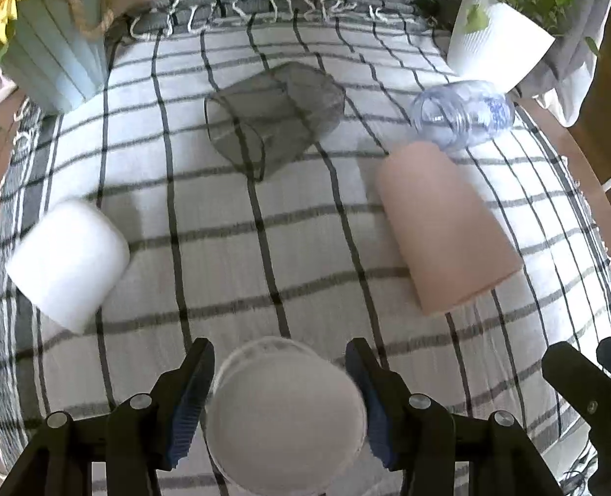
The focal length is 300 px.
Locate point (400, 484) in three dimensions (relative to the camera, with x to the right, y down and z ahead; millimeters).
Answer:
(70, 158, 150)

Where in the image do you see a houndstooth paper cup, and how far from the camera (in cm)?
(286, 418), 8.0 cm

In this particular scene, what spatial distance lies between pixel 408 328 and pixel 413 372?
3.1 centimetres

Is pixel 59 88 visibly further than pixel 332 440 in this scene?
Yes

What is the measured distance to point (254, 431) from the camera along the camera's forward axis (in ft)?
0.256

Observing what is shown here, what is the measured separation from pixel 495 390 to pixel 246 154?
0.913 feet

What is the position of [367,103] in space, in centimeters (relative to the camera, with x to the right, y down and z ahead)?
(6.7, -15.1, 28.5)

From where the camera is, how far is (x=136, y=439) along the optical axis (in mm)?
54

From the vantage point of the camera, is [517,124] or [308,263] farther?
[517,124]

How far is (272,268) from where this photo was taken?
19.9cm

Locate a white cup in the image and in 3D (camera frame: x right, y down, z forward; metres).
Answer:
(68, 264), at (-0.128, 0.007, 0.126)

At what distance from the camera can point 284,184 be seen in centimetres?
22.6

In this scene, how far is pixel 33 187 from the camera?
19.4 centimetres

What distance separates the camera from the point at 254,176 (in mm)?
225

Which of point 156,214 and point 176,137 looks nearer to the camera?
point 156,214

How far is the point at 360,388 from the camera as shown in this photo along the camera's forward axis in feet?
0.304

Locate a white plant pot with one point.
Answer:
(499, 49)

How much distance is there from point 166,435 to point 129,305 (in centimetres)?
13.9

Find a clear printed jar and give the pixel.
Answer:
(462,115)

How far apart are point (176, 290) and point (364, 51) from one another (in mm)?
369

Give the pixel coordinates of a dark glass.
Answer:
[273, 117]

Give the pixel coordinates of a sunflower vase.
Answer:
(48, 54)

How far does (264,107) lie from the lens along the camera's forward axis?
7.35 inches
